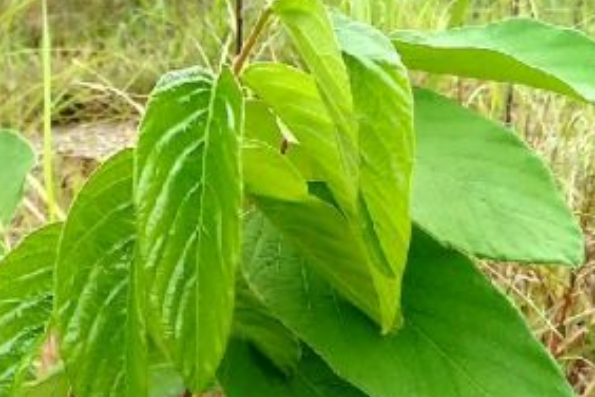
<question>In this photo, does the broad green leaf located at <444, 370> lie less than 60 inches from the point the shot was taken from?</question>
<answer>Yes</answer>
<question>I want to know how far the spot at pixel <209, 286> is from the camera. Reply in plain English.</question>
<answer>The spot at pixel <209, 286> has a depth from the camera of 30.5 inches.</answer>
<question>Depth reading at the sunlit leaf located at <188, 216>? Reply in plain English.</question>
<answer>Along the camera's viewing axis, the sunlit leaf located at <188, 216> is 30.5 inches out.</answer>
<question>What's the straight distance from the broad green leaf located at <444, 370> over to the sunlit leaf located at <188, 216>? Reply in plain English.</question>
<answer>A straight line from the broad green leaf located at <444, 370> to the sunlit leaf located at <188, 216> would be 5.6 inches long.</answer>
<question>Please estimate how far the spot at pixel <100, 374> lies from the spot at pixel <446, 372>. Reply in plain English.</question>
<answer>As the crow flies, the spot at pixel <100, 374> to the spot at pixel <446, 372> is 5.6 inches.</answer>
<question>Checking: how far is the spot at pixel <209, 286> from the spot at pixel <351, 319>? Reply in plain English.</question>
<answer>A string stretched from the spot at pixel <209, 286> to the spot at pixel <351, 319> would measure 4.5 inches.</answer>
